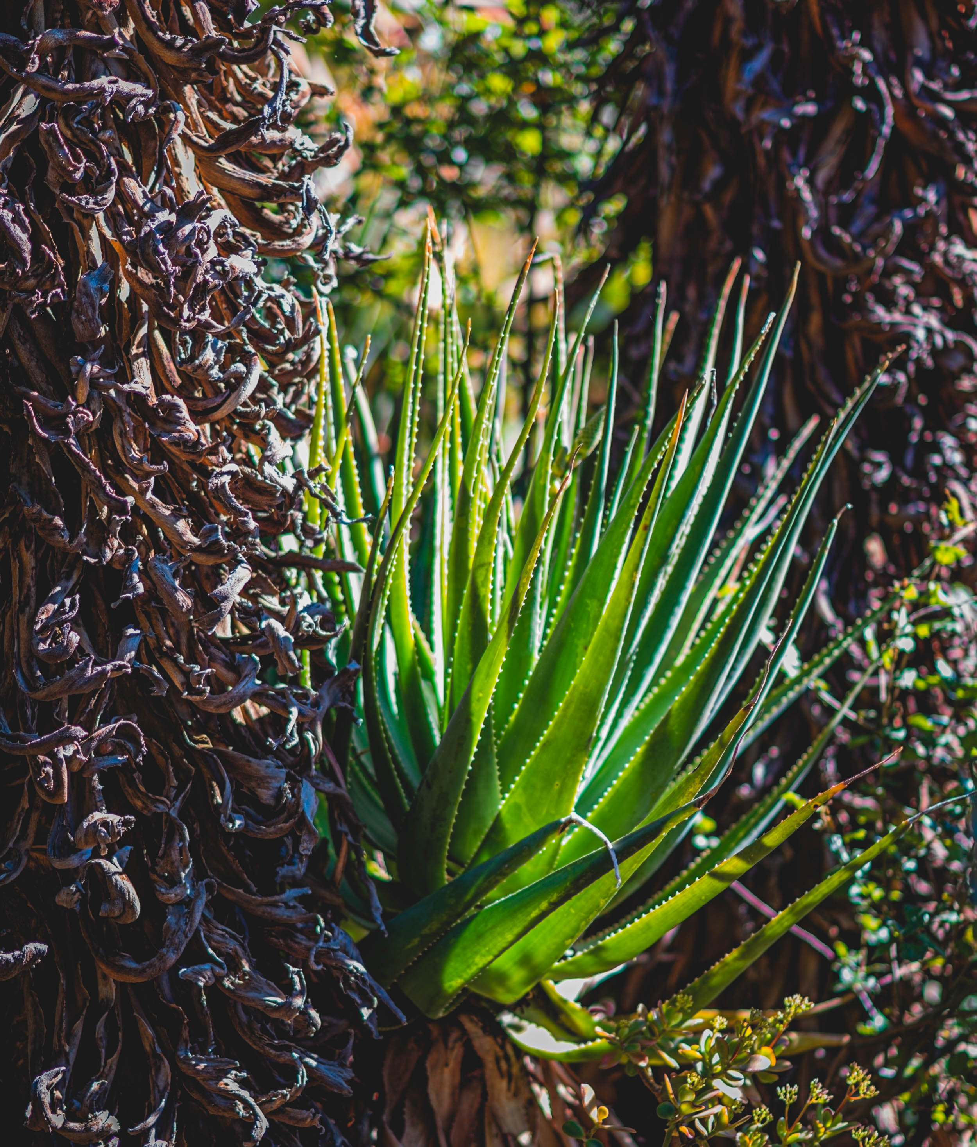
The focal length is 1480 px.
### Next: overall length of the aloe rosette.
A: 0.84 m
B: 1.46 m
A

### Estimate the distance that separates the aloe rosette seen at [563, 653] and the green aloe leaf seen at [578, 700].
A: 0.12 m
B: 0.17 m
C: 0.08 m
C

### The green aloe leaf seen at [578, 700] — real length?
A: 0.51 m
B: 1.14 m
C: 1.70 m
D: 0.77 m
A

